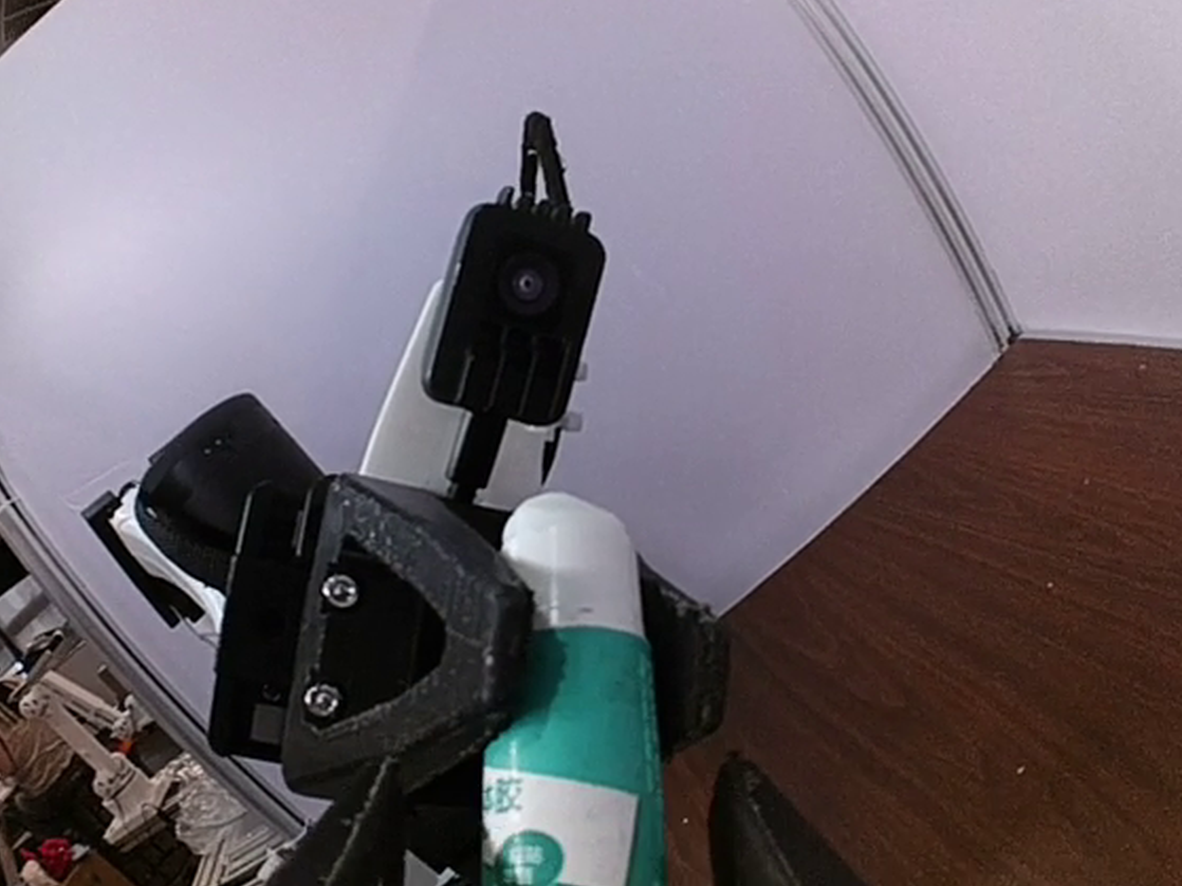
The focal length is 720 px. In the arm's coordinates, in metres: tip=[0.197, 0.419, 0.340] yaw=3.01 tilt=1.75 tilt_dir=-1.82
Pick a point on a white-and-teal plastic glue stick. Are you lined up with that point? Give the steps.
White-and-teal plastic glue stick: pixel (569, 717)
Spot straight below the gripper: (558, 800)
Error right in the picture ≈ 0.010 m
Error up in the picture ≈ -0.001 m
Picture right, in the arm's axes = (cos(yaw), sin(yaw)) = (cos(3.01), sin(3.01)) = (-0.991, 0.131)
Picture up, in the arm's axes = (-sin(yaw), cos(yaw)) = (-0.131, -0.991)
Move = error right * picture right + error up * picture up = 0.010 * (-0.991, 0.131) + (-0.001) * (-0.131, -0.991) = (-0.010, 0.002) m
Goal = tip + move = (0.197, 0.419) + (-0.010, 0.002) = (0.187, 0.421) m
Distance to move = sqrt((-0.010)^2 + 0.002^2) = 0.010 m
Lined up (within 0.02 m)? 0.010 < 0.02, so yes
